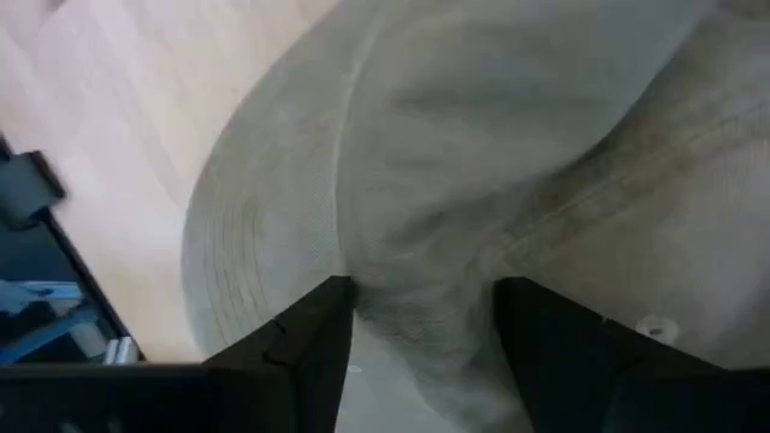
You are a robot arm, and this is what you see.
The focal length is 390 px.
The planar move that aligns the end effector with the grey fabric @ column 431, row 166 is 0 mm right and 35 mm up.
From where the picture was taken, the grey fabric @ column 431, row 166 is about 96 mm away.
